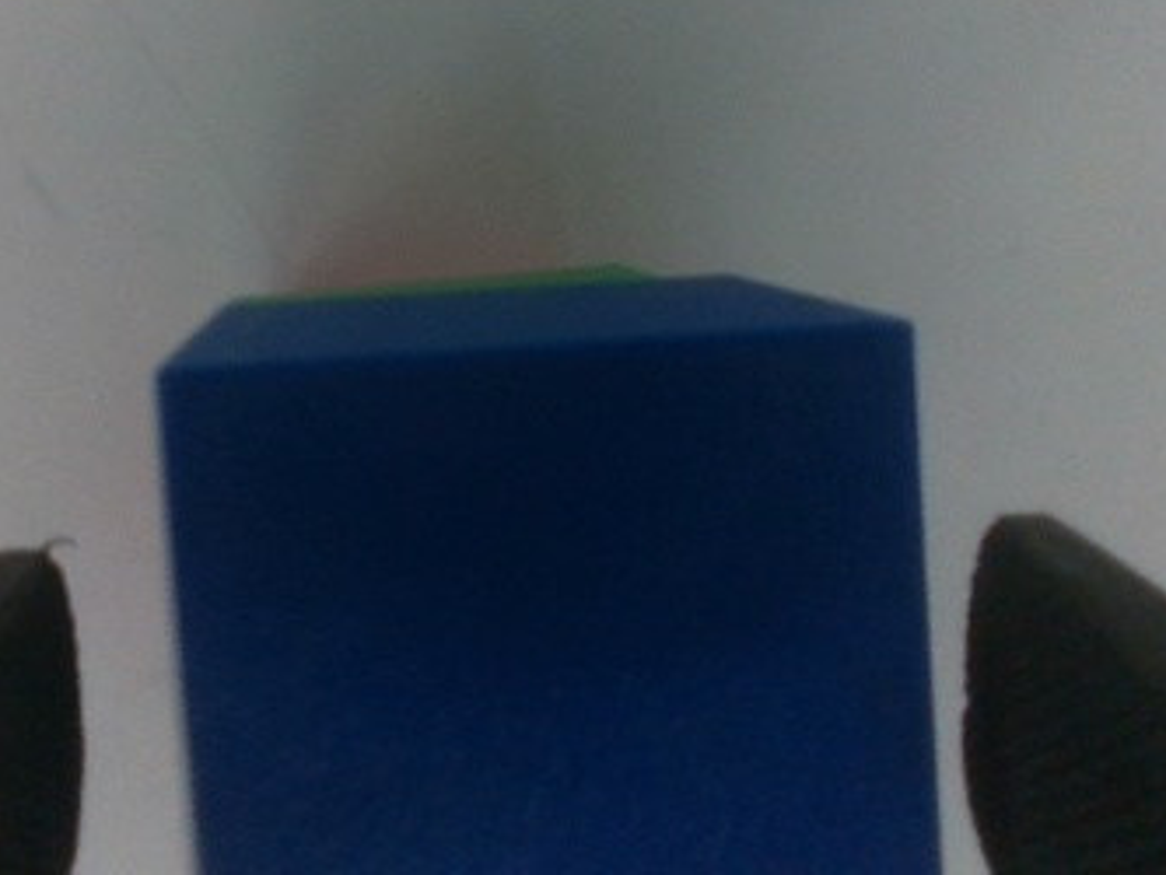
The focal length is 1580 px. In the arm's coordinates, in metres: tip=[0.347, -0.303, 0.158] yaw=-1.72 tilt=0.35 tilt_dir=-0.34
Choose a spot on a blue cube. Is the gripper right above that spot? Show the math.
Blue cube: pixel (544, 579)
Where the gripper would land: (520, 579)
Gap right in the image: about 0.002 m
Gap up in the image: about 0.000 m
Image right, in the arm's axes = (cos(yaw), sin(yaw)) = (cos(-1.72), sin(-1.72)) = (-0.149, -0.989)
Image up, in the arm's axes = (-sin(yaw), cos(yaw)) = (0.989, -0.149)
Move = gap right * image right + gap up * image up = 0.002 * (-0.149, -0.989) + 0.000 * (0.989, -0.149) = (0.000, -0.002) m
New position = tip + move = (0.347, -0.303) + (0.000, -0.002) = (0.347, -0.305) m
Length of the move = sqrt(0.000^2 + (-0.002)^2) = 0.002 m
Lined up (within 0.02 m)? 0.002 < 0.02, so yes
